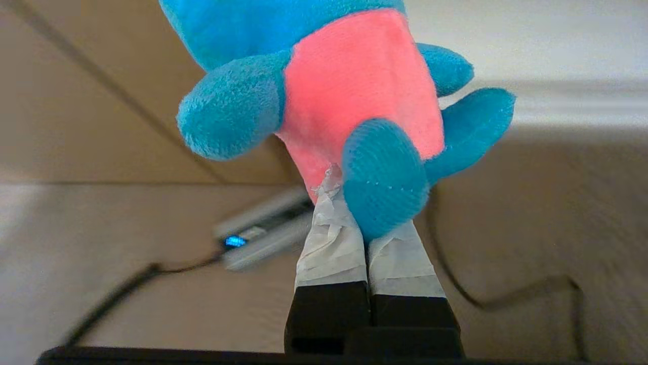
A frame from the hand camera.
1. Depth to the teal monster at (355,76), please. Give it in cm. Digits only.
11.9
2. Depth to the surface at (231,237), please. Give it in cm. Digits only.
68.5
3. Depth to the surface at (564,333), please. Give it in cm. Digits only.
60.9
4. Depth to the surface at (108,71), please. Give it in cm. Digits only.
40.0
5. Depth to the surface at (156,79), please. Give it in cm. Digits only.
40.8
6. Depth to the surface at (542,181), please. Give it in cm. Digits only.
70.8
